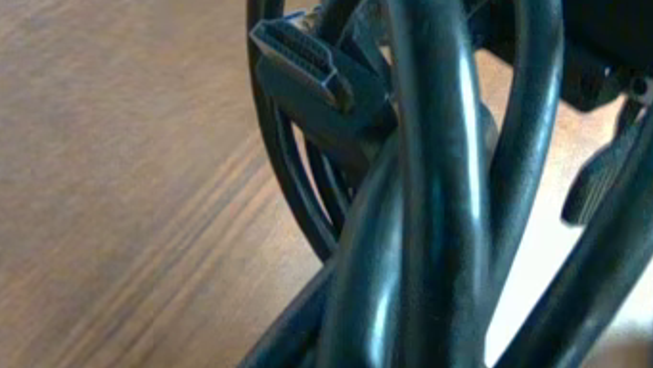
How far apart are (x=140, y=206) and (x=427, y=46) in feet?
1.047

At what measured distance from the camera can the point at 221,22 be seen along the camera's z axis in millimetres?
465

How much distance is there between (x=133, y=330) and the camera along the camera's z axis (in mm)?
325

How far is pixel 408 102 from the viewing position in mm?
68

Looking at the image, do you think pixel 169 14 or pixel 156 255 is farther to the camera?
pixel 169 14

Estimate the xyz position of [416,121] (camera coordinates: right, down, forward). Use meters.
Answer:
(0.010, -0.007, 0.068)

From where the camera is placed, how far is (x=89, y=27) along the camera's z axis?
421mm

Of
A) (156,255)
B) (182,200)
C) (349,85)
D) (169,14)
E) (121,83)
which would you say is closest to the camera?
(349,85)

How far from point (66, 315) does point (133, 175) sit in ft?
0.296

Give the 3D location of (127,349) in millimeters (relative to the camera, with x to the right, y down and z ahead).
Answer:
(-98, 83, 319)

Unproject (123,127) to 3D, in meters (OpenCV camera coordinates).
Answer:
(-0.119, -0.033, 0.389)

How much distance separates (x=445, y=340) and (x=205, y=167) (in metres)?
0.344

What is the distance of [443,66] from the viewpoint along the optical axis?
0.220 ft

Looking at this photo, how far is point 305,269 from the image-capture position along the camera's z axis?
1.241ft

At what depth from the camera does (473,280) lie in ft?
0.211

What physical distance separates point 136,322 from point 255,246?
0.080 metres

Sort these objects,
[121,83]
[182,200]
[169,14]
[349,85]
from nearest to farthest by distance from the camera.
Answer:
[349,85], [182,200], [121,83], [169,14]

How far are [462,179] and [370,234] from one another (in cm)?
1.6

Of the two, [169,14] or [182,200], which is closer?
[182,200]

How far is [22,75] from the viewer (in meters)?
0.385

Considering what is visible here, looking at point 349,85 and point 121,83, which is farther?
point 121,83

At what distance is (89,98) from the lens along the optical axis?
1.286 ft
